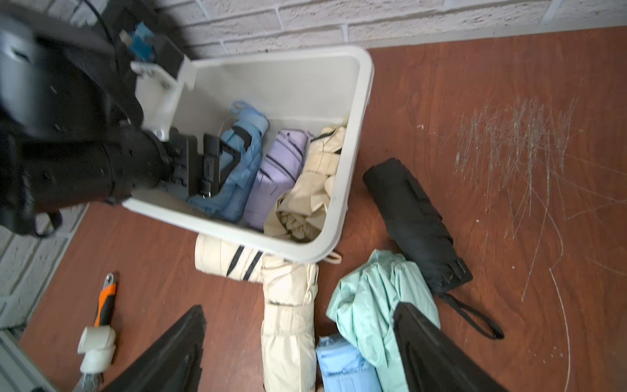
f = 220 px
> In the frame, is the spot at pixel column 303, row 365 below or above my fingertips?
below
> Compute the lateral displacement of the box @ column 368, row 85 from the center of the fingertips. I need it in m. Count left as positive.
-0.063
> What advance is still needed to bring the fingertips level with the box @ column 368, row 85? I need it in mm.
174
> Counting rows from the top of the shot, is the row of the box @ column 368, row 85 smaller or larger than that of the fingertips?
smaller
